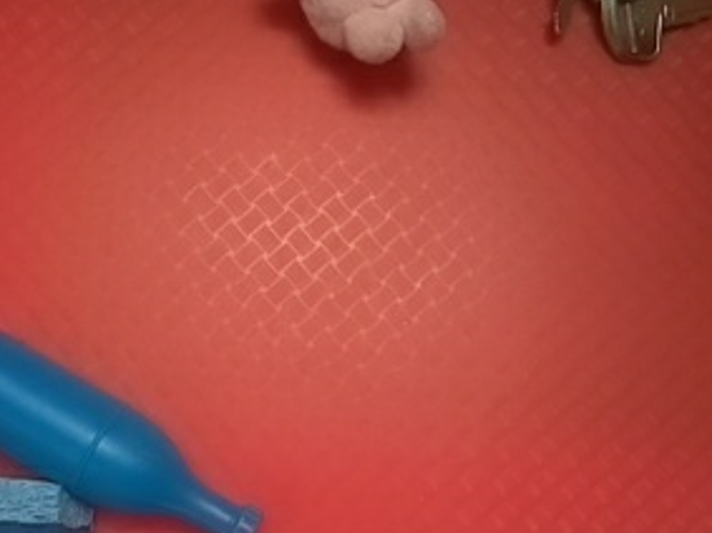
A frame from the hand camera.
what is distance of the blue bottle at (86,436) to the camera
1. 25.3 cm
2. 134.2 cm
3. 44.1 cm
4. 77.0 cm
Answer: 1.
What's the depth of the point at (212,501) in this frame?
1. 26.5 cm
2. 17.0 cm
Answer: 1.
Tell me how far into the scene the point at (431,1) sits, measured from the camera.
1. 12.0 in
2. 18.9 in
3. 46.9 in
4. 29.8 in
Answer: 1.
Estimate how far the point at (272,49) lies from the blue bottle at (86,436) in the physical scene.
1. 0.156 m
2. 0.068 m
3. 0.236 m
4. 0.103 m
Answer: 1.
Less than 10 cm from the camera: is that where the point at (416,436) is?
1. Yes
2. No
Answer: 2.
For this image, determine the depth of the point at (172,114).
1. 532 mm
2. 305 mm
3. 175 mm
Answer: 2.
